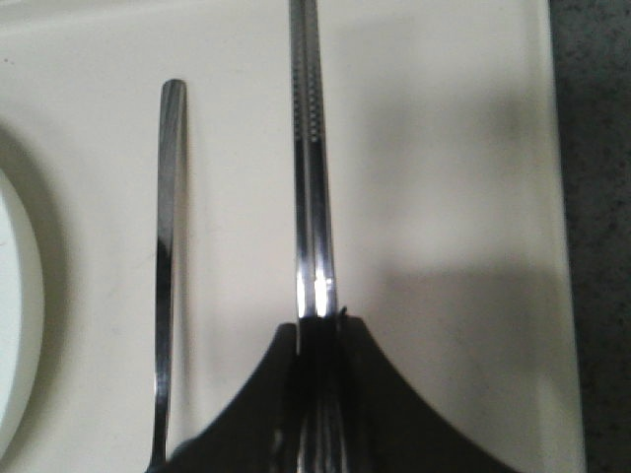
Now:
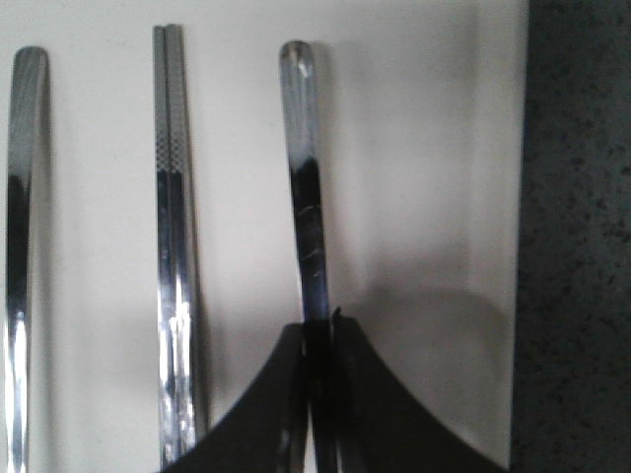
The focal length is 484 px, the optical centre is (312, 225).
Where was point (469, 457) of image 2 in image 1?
on the gripper
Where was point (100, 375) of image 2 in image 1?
[224, 323]
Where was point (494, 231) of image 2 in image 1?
[544, 180]
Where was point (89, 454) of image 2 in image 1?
[215, 391]
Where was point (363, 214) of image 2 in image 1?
[432, 177]
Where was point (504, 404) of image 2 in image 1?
[568, 326]
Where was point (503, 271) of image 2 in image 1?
[555, 213]
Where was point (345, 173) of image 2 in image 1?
[416, 147]
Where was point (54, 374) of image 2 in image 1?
[188, 325]
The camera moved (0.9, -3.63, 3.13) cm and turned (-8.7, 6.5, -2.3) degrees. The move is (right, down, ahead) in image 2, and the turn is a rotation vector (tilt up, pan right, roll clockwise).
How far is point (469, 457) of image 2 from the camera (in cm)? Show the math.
Same point in image 1: it moves with the camera, so can't triangulate
Estimated depth ≈ 6.3 cm
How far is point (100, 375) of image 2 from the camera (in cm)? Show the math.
Same point in image 1: (224, 323)
Lens distortion: small
Corrected for the turn = (224, 323) rotated by (8.7, -6.5, 2.3) degrees = (165, 245)
Disparity in y = 245 − 375 = -130 px
Pixels from centre = 245 − 225 = 20 px
Depth = (focal length × move down − pixels from centre × move ahead) ÷ disparity = (484 × (-3.63) − 20 × 3.13) ÷ (-130) = (-1756.92 − 62.6) ÷ (-130) = -1819.52 ÷ (-130) = 14.0 cm
